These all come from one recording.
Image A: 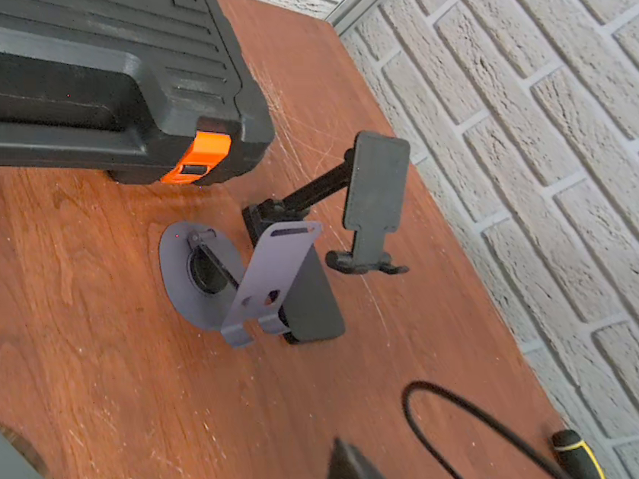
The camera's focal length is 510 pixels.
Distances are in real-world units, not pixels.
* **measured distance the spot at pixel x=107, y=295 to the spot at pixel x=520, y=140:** 59.5 cm
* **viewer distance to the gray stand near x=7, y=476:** 21.1 cm
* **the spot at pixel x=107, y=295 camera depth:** 31.5 cm
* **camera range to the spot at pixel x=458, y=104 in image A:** 78.3 cm
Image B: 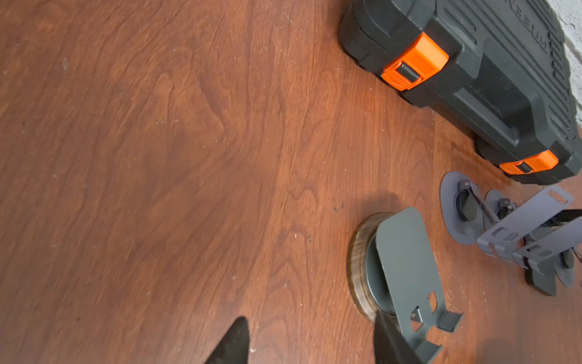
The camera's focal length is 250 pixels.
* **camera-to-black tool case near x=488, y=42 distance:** 24.7 cm
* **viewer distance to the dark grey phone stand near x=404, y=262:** 20.2 cm
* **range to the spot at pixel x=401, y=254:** 20.3 cm
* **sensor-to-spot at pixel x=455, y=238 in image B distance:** 27.6 cm
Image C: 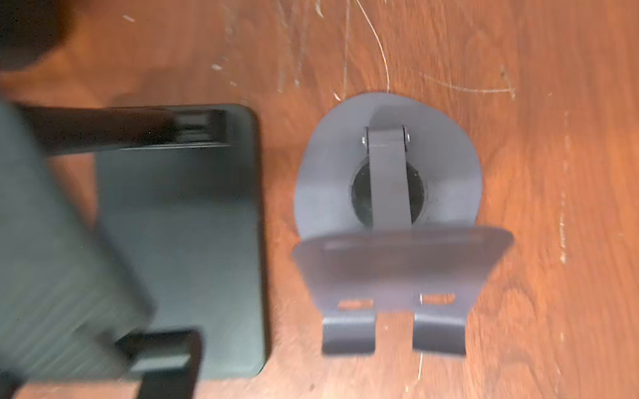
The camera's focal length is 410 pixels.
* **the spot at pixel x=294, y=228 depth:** 19.8 cm
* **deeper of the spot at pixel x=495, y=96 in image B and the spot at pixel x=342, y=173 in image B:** The spot at pixel x=495, y=96 in image B
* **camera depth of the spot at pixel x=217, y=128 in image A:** 35.8 cm
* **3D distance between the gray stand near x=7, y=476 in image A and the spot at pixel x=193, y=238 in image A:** 20.6 cm
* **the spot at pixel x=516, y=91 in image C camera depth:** 17.4 cm
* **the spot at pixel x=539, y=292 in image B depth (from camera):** 33.1 cm
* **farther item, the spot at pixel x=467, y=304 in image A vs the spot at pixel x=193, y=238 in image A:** The spot at pixel x=467, y=304 in image A
